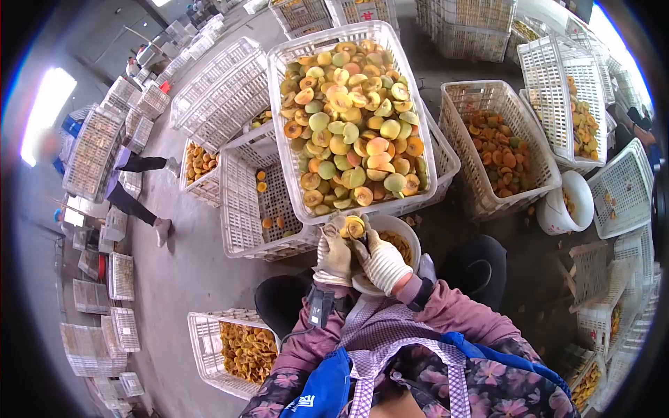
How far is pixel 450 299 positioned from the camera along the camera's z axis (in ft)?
1.024

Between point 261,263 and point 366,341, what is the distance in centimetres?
76.9

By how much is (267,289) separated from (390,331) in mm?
297

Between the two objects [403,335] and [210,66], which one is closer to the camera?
[403,335]

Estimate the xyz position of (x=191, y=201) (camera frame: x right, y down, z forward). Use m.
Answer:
(-1.128, -0.090, 1.289)

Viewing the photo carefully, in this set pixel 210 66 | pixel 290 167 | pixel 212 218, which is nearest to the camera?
pixel 290 167

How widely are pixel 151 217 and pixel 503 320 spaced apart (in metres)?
2.032

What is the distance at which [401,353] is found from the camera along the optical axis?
0.242 metres

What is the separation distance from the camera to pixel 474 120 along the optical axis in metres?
0.776

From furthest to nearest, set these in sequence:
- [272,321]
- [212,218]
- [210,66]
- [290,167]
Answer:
[212,218] → [210,66] → [290,167] → [272,321]

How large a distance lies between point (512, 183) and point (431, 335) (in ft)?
2.262

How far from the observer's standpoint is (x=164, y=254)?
1.214 meters

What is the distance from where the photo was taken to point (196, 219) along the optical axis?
1216 mm

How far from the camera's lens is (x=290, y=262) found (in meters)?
1.051

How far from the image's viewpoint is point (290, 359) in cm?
31.4

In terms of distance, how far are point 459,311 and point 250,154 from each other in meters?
1.044

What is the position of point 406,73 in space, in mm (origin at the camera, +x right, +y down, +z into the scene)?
(157, -350, 431)

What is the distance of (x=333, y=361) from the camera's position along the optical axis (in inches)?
10.73

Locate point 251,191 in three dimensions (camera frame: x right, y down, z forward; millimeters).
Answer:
(-470, -114, 1015)

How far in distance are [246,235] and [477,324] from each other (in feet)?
2.901

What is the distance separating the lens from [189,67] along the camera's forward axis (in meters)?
2.936

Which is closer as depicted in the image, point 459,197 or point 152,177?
point 459,197

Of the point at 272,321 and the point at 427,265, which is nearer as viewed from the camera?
the point at 272,321
